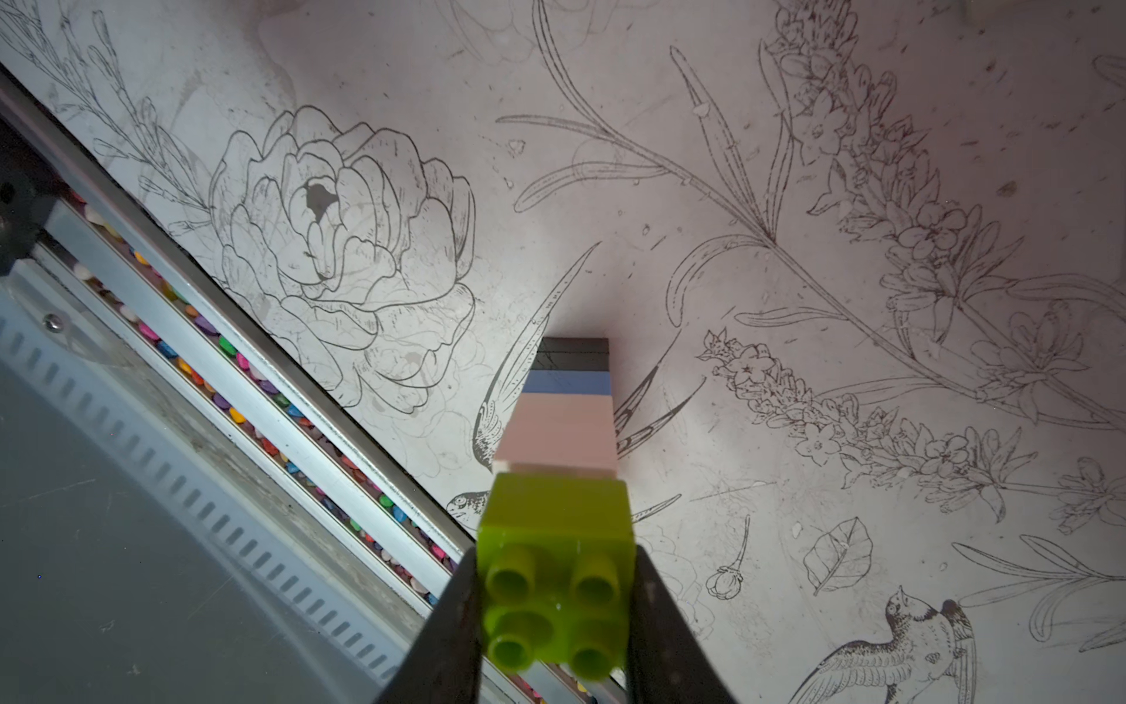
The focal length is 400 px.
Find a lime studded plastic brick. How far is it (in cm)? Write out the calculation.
Position in the image: (557, 551)
Edges: (477, 568), (632, 582)
Apparent size = √((632 - 477)² + (582 - 568)²) = 156 px
Real size ≈ 3.0 cm
Depth = focal length × real size / apparent size = 400 × 3.0 / 156 = 7.7 cm
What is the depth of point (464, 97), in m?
0.162
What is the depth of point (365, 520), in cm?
23.2
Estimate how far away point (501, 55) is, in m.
0.157
